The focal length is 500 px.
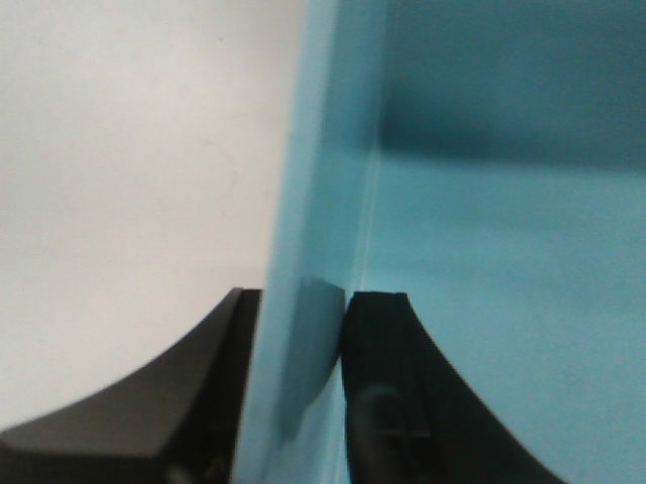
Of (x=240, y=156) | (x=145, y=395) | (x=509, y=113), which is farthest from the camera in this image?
(x=240, y=156)

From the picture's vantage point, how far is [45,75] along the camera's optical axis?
0.31m

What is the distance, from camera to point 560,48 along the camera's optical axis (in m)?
0.20

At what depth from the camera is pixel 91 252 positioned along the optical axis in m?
0.29

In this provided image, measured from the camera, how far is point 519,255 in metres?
0.21

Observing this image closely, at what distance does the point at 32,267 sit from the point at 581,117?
0.30 meters

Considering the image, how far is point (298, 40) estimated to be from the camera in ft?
0.95

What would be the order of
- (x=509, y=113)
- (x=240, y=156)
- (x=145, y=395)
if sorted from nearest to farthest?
(x=145, y=395) → (x=509, y=113) → (x=240, y=156)

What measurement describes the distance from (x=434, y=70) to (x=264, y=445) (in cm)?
17.5

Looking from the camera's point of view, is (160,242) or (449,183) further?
(160,242)

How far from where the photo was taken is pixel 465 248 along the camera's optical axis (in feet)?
0.69

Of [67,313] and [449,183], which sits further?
[67,313]

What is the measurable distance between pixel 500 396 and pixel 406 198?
3.64 inches

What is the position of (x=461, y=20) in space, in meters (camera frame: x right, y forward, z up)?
(0.062, 0.207, 0.083)

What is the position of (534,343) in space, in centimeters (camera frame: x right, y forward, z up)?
(9.3, 21.0, -5.2)

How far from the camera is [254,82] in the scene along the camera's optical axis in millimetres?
277

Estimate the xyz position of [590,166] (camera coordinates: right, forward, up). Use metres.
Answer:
(0.110, 0.197, 0.021)

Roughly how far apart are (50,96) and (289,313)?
29.3 cm

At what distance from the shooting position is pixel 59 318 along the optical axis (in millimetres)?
294

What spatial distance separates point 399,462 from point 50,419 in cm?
4.5

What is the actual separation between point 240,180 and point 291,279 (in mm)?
195

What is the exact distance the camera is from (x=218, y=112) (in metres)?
0.27

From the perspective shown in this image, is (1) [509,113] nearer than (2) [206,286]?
Yes
